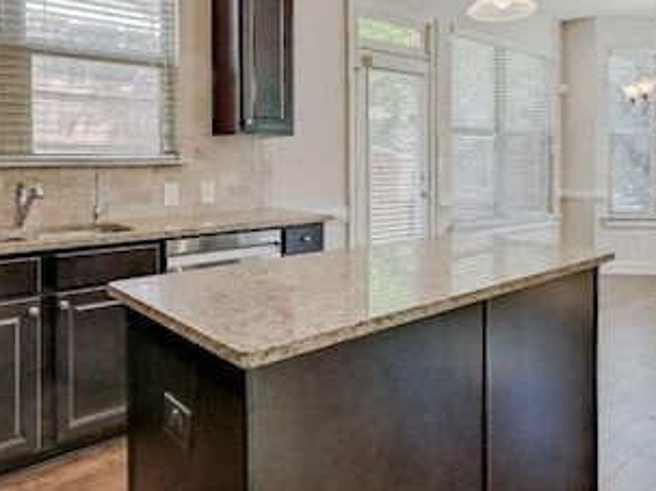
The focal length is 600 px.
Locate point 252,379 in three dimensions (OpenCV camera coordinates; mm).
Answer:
(-147, 261, 1280)

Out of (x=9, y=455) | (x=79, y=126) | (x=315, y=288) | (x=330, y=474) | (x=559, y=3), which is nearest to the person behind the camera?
(x=330, y=474)

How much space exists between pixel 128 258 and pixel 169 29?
144 centimetres

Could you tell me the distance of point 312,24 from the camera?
4.15 meters

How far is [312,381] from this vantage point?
4.54 ft

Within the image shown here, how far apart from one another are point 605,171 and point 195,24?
488 cm

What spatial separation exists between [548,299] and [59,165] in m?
2.49

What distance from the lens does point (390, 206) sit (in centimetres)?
483

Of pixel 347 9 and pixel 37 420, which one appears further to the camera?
pixel 347 9

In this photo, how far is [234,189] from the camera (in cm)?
391

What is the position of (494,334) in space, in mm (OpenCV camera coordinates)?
(498, 253, 1801)

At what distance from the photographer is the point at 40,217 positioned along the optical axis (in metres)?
3.19

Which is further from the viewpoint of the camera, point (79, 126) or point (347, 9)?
point (347, 9)

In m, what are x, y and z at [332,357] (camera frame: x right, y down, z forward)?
(0.02, 0.24, 1.41)

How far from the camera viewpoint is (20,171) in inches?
122

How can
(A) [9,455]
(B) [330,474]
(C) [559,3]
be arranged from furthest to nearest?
(C) [559,3] → (A) [9,455] → (B) [330,474]

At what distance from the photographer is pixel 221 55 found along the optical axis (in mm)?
3577

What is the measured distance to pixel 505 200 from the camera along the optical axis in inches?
237

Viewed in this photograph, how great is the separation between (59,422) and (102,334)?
1.29 ft

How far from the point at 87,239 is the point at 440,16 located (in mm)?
3633

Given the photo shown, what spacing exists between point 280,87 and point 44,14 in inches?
51.7

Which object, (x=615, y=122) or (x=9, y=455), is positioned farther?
(x=615, y=122)

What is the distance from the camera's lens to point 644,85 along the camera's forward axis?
5.27 meters
